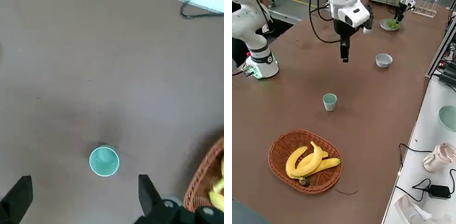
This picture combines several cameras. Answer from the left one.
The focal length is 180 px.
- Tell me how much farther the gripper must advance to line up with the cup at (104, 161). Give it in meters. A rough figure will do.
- 0.36 meters
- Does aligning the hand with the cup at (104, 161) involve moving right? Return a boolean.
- True
